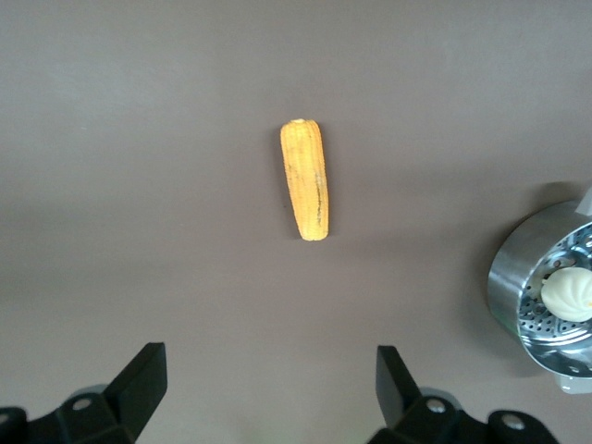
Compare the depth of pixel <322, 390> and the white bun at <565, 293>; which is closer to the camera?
The white bun at <565, 293>, it seems.
